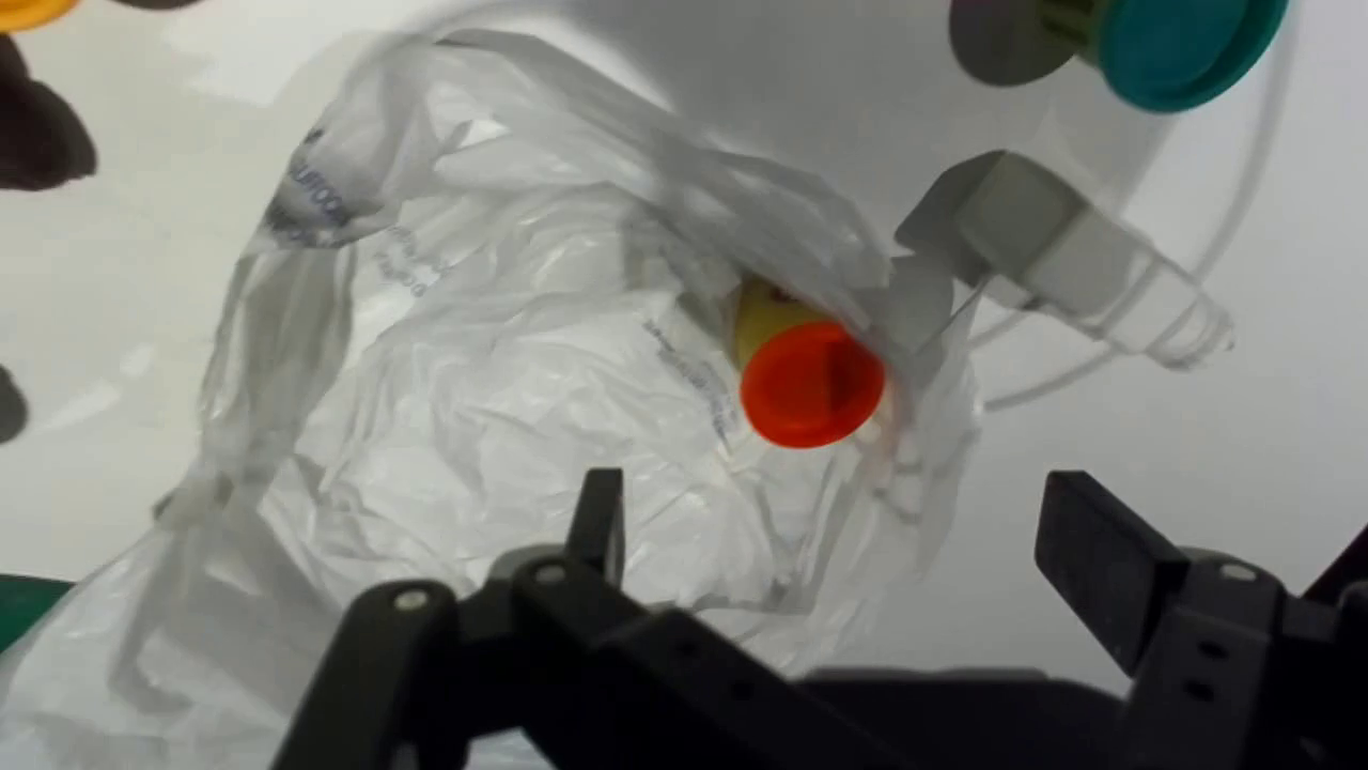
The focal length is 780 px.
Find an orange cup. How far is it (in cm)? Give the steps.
Location: (802, 369)
Opposite edges: (733, 343), (869, 417)
Span in the image = sqrt((869 - 733)^2 + (417 - 343)^2) = 155 px
Actual span ≈ 5.5 cm
Distance = focal length * actual span / span in the image = 780 * 5.5 / 155 = 27.7 cm
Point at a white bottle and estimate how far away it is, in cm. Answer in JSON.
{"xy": [1084, 262], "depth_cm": 25.7}
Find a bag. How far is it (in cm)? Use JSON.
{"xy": [513, 417], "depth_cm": 32.0}
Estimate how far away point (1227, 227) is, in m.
0.327
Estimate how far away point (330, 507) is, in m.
0.323
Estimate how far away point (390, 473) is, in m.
0.325
